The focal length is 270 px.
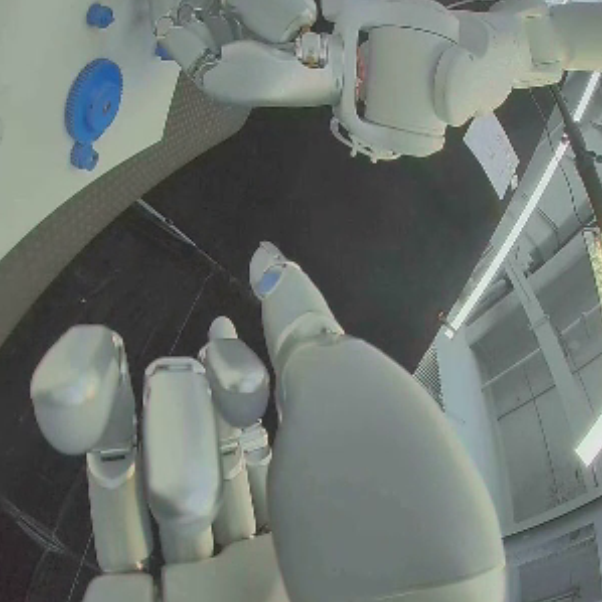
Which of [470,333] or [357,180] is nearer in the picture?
[357,180]

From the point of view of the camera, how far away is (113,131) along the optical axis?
0.235m

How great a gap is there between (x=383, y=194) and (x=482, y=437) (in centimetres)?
204.8

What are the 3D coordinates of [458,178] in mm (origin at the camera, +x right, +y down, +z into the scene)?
(658, -446, 1027)

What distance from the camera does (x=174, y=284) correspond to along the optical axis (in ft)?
2.835

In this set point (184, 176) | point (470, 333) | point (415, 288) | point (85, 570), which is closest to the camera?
point (85, 570)

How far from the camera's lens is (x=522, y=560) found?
1.139 meters

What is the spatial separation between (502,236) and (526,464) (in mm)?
1782

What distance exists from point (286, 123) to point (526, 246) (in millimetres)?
3684

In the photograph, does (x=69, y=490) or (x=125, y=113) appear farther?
(x=69, y=490)

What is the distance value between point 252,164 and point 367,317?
2.185 feet

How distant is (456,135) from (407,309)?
0.645 m

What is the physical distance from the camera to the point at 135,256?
0.821 m

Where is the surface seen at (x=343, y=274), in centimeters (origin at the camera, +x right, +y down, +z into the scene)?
(16.8, -8.6, 108.5)

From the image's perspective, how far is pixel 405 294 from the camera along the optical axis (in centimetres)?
112.7

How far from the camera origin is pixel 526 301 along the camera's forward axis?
2023mm

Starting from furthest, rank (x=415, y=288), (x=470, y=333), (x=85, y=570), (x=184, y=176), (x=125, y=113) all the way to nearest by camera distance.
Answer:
1. (x=470, y=333)
2. (x=415, y=288)
3. (x=184, y=176)
4. (x=85, y=570)
5. (x=125, y=113)

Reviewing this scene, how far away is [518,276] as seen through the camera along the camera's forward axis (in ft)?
7.080

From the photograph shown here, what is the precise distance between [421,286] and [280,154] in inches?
28.46

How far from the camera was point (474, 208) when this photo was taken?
106.1cm

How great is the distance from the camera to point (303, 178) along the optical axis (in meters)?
0.986

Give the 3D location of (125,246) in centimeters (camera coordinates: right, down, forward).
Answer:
(-58.5, -17.0, 80.9)

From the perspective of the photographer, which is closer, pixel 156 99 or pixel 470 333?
pixel 156 99
